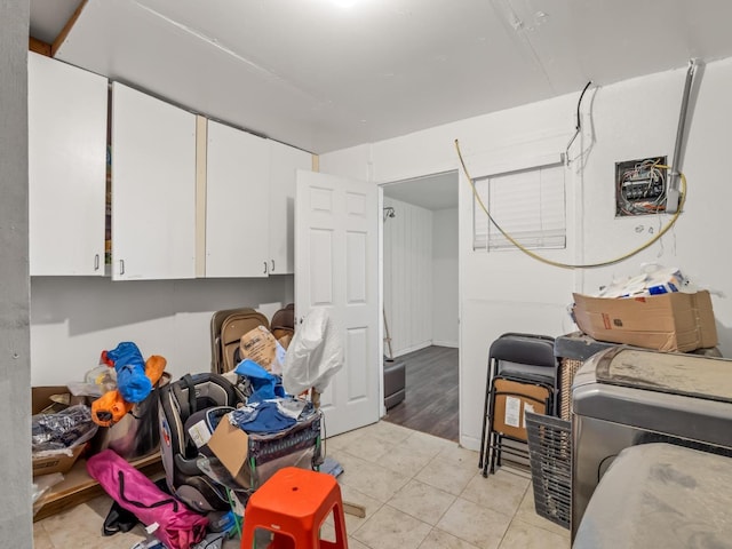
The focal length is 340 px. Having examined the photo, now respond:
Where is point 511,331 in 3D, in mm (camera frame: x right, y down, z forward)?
(1024, 397, 2414)

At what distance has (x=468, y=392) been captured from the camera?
2.59m

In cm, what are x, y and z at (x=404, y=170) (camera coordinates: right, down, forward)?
(32, -87, 288)

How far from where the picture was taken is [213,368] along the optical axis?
2803 millimetres

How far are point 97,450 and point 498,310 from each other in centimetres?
271

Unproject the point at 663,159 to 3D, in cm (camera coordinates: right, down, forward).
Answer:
(165, -64, 191)

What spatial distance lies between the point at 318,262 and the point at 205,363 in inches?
49.4

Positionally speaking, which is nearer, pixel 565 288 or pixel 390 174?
pixel 565 288

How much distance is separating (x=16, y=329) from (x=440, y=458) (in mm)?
2517

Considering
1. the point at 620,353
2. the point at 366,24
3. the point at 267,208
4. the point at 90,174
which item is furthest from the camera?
the point at 267,208

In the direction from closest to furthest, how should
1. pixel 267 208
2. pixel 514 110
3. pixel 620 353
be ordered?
pixel 620 353, pixel 514 110, pixel 267 208

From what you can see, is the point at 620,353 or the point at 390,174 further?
the point at 390,174

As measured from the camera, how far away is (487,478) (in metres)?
2.18

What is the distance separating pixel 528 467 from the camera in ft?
7.35

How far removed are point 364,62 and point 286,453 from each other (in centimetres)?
201

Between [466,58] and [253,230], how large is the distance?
1.89 meters

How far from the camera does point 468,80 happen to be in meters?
2.04

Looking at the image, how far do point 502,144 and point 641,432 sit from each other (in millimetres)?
2088

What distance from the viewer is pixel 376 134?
9.39 ft

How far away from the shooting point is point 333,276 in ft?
9.15

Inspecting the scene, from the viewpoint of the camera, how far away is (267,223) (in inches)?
113

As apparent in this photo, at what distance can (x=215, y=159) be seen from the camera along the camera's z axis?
8.27 feet
